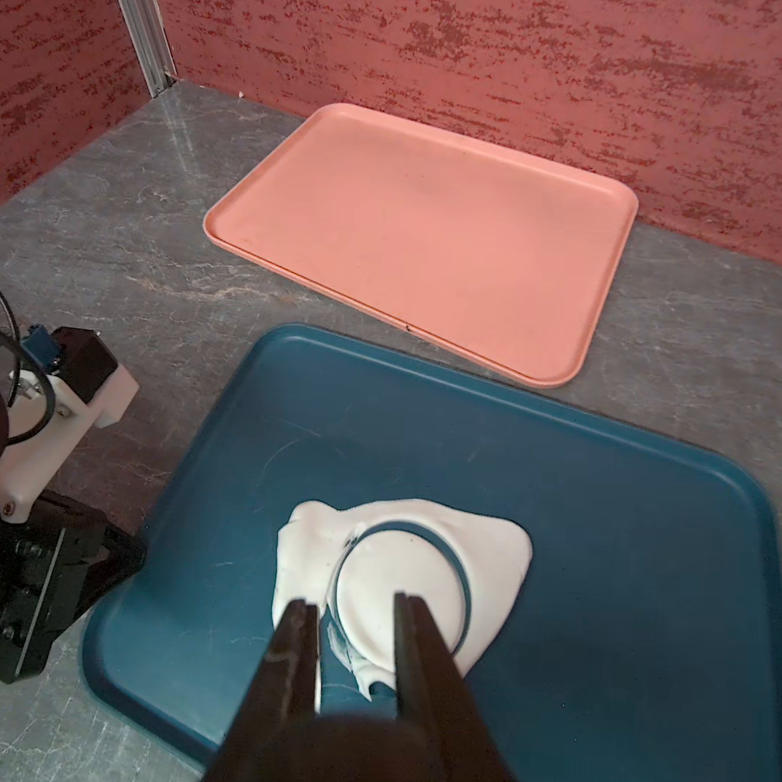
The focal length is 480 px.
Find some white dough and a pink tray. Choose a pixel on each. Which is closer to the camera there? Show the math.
White dough: pixel (389, 560), depth ≈ 30.3 cm
Pink tray: pixel (466, 238), depth ≈ 47.7 cm
Comparison: 30.3 < 47.7
Closer to the camera: white dough
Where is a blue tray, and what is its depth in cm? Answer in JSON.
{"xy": [633, 676], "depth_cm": 26.9}
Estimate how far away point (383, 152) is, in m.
0.56
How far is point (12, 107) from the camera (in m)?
0.59
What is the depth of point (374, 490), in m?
0.33
